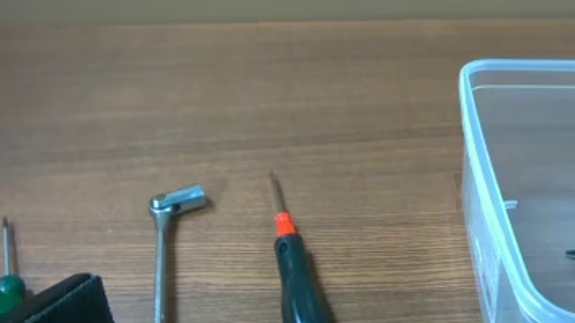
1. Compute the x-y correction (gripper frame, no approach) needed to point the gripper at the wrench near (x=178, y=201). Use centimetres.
12.2 cm to the left / 13.4 cm down
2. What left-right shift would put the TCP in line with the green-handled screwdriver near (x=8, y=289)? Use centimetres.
19.2 cm to the left
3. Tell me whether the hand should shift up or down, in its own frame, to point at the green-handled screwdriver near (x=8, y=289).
down
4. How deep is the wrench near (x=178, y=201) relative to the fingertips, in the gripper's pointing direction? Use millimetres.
216 mm
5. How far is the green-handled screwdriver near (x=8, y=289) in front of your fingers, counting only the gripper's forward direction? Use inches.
5.6 in
